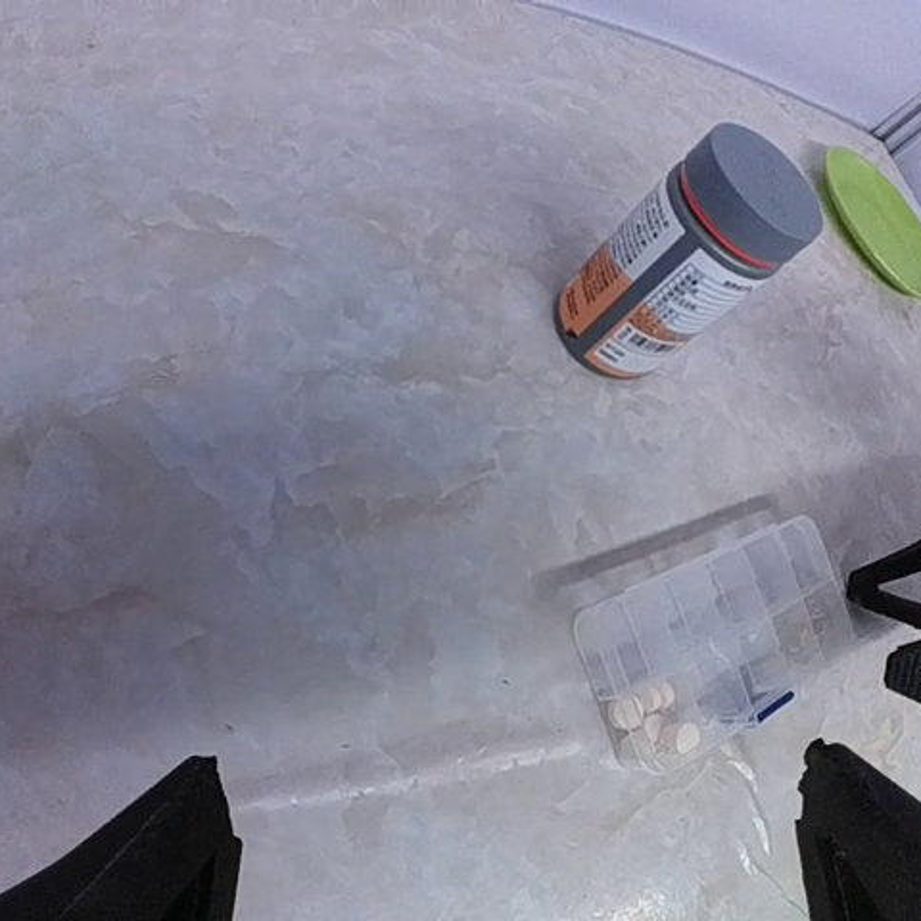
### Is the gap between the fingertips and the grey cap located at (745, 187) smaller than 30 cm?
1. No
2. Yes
2

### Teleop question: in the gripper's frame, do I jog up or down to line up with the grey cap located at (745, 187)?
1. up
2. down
1

